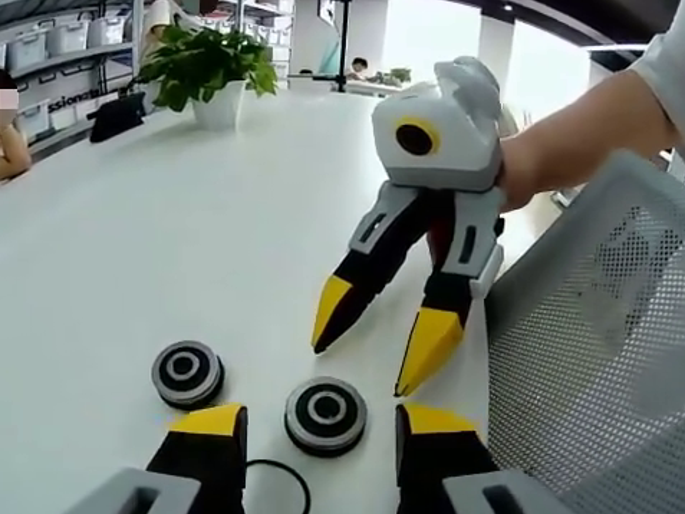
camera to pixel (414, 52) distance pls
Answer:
approximately 4061 mm
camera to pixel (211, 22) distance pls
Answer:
approximately 2193 mm
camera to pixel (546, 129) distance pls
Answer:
approximately 211 mm
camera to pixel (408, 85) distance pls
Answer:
approximately 3382 mm
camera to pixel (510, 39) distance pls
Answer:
approximately 3498 mm
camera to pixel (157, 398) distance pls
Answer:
approximately 144 mm
